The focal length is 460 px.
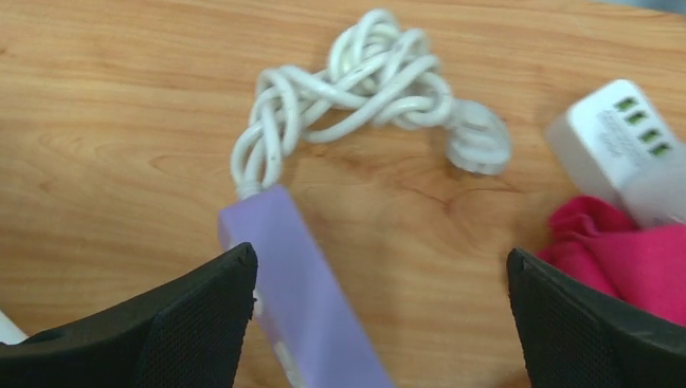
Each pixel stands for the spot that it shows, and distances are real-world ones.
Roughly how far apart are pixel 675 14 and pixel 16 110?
41.7 cm

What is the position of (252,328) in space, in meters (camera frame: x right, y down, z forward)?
(-0.047, 0.071, 0.244)

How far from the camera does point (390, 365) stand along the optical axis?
0.784ft

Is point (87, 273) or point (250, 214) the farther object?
point (87, 273)

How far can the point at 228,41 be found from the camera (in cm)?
28.4

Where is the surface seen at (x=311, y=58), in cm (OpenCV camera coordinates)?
(-1.8, -8.2, 28.2)

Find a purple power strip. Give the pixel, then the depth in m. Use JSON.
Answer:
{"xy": [317, 330], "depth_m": 0.193}

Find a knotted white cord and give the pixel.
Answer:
[369, 87]

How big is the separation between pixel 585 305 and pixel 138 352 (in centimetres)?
8.7

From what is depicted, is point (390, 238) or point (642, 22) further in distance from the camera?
point (642, 22)

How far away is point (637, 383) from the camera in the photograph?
0.220 ft

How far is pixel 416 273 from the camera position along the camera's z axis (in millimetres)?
250

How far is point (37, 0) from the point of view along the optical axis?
0.955 ft

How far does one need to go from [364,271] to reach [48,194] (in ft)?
0.584

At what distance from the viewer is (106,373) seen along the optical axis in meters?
0.075

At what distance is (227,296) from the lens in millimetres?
125

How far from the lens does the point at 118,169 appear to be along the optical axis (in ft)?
0.869

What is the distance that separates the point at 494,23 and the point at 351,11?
9.2cm

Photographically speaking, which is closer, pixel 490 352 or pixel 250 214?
pixel 250 214

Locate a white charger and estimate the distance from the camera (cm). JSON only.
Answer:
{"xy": [613, 134], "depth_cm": 23.7}
